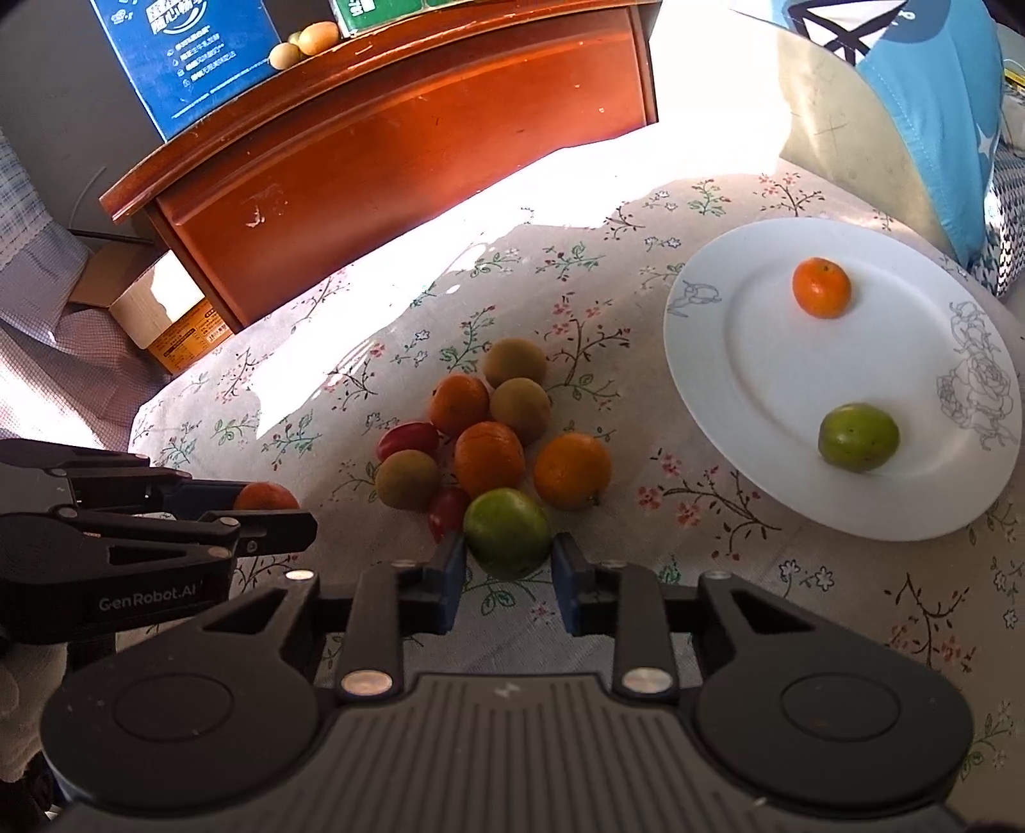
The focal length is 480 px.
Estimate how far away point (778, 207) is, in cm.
26.2
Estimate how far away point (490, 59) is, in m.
0.292
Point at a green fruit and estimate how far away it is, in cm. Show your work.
Position in the image: (508, 530)
Opposite edges: (482, 494), (532, 570)
Size in pixels = √((532 − 482)² + (570 − 494)²) = 91 px
True size ≈ 2.8 cm
Distance from the camera = focal length × true size / size in pixels = 480 × 2.8 / 91 = 14.8 cm
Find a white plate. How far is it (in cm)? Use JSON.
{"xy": [756, 385], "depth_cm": 19.3}
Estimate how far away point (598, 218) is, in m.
0.305
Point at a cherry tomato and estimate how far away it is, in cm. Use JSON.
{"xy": [447, 507], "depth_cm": 19.0}
